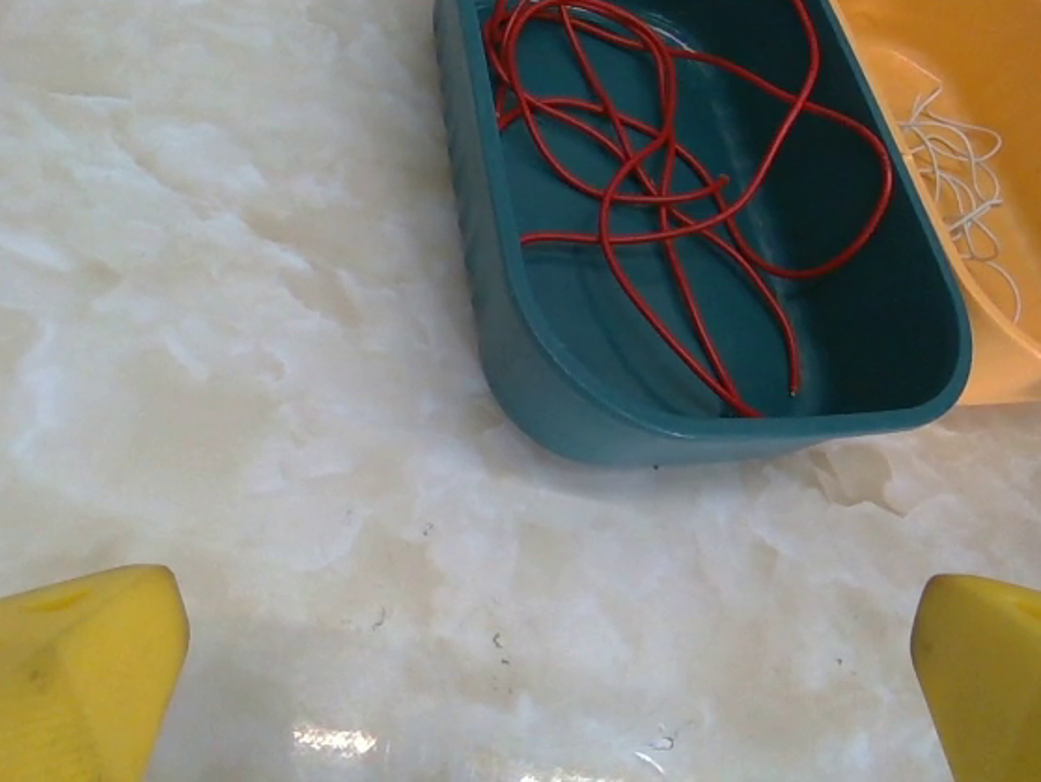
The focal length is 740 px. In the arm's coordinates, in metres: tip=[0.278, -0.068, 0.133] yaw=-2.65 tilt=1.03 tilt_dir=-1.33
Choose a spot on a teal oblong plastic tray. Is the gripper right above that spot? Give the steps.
Teal oblong plastic tray: pixel (519, 353)
Where the gripper would land: (369, 684)
Error right in the image ≈ 0.020 m
Error up in the image ≈ 0.078 m
Image right, in the arm's axes = (cos(yaw), sin(yaw)) = (cos(-2.65), sin(-2.65)) = (-0.882, -0.472)
Image up, in the arm's axes = (-sin(yaw), cos(yaw)) = (0.472, -0.882)
Move = error right * image right + error up * image up = 0.020 * (-0.882, -0.472) + 0.078 * (0.472, -0.882) = (0.019, -0.078) m
New position = tip + move = (0.278, -0.068) + (0.019, -0.078) = (0.297, -0.146) m
Distance to move = sqrt(0.019^2 + (-0.078)^2) = 0.080 m
Lined up (within 0.02 m)? 0.080 >= 0.02, so no
